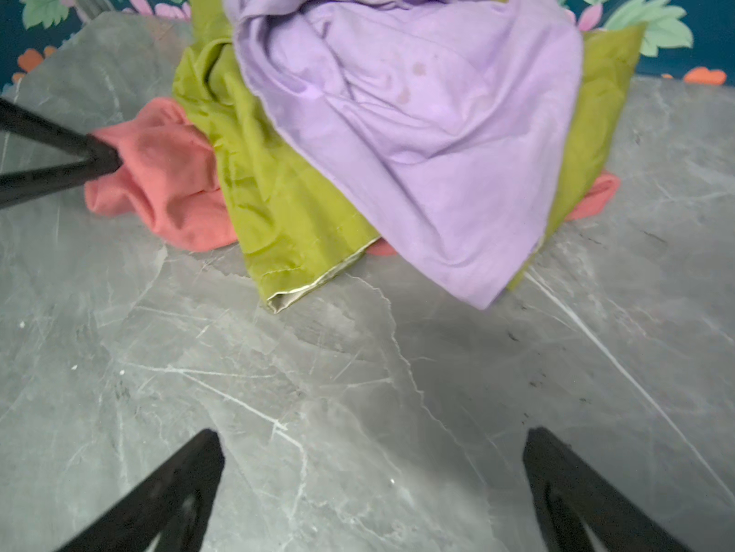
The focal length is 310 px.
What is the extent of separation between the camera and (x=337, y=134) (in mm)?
199

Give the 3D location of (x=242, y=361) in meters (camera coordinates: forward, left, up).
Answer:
(0.219, 0.087, -0.056)

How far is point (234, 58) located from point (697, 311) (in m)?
0.36

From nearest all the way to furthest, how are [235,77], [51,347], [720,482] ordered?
[720,482] → [235,77] → [51,347]

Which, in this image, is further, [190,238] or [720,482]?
[190,238]

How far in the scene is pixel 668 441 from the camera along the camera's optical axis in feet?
0.57

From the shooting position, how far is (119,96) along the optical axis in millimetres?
373

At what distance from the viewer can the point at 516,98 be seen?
192mm

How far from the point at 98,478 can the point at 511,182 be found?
0.30 m

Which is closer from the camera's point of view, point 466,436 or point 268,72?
point 466,436

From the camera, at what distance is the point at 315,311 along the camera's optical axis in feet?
0.75

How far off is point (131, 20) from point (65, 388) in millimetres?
510

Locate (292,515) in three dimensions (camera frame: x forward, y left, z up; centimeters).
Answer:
(17.8, 4.2, -12.6)

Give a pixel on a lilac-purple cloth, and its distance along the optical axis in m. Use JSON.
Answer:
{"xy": [426, 134], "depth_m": 0.199}

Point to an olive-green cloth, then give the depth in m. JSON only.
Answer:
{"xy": [282, 200], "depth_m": 0.197}

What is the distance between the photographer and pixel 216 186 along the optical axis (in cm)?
24.6

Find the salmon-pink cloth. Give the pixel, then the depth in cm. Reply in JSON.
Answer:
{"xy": [167, 182], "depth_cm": 23.4}

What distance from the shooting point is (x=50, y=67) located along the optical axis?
0.42m

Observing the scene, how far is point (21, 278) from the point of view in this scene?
270 millimetres

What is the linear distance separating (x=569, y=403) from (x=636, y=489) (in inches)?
1.82
